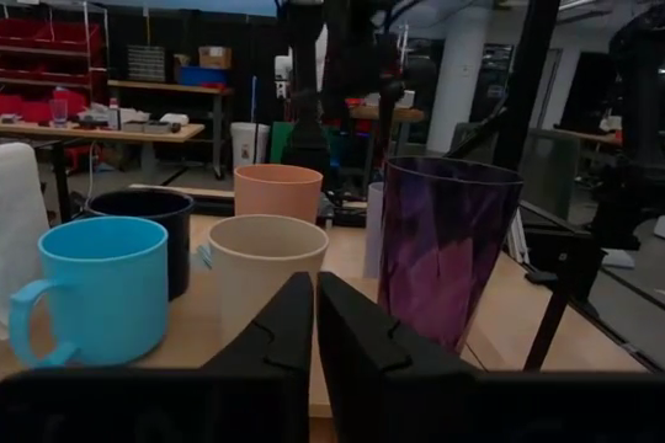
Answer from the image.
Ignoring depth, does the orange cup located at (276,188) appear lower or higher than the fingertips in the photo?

higher

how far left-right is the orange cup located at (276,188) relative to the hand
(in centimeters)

1.6 left

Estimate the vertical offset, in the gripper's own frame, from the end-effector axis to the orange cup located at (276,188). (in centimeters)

2.7 down

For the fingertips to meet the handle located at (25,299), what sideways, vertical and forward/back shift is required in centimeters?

16.2 left, then 6.5 down, then 10.6 forward

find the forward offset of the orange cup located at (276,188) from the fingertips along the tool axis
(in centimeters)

21.7

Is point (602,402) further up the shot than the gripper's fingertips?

no

